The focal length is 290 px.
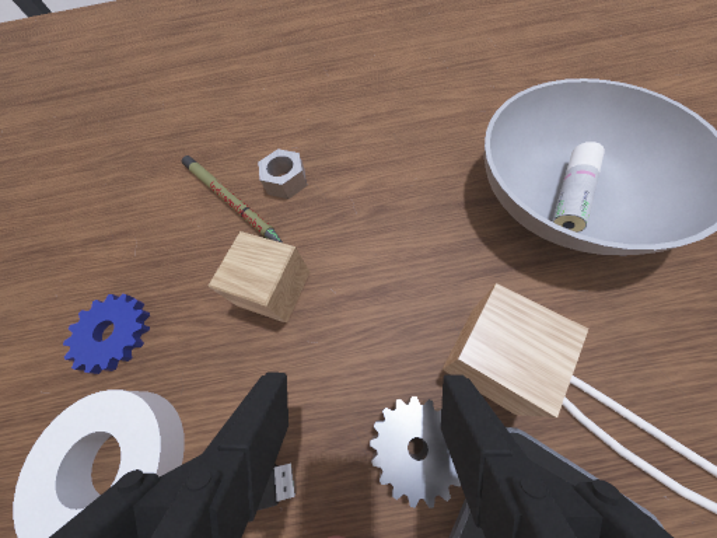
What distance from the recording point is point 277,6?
35.8 centimetres

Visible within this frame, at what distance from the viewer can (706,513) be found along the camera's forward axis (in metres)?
0.13

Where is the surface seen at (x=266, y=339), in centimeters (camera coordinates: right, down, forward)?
(-5.7, 4.4, 18.1)

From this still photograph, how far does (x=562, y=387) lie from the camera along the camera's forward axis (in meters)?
0.12

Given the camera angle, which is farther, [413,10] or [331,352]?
[413,10]

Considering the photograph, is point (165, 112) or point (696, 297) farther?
point (165, 112)

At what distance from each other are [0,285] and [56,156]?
0.433ft

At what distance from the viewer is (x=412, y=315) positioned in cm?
18.0

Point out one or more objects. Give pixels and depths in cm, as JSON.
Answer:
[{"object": "gear", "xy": [406, 468], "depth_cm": 13.0}, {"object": "plug", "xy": [279, 486], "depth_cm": 14.3}, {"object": "pen", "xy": [231, 199], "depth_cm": 22.0}, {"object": "block", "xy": [517, 353], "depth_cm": 12.6}, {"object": "nut", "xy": [279, 167], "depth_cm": 23.3}]

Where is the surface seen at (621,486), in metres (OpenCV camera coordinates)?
(0.124, 0.103, 0.137)

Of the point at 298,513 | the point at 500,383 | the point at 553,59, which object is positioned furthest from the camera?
the point at 553,59

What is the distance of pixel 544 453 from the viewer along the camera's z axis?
0.14 meters

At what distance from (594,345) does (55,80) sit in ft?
1.86

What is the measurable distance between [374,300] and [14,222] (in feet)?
1.01

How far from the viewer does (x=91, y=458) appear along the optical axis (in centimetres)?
15.9

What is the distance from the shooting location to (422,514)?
0.14m

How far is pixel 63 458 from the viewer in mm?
145

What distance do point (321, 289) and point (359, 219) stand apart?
60 mm
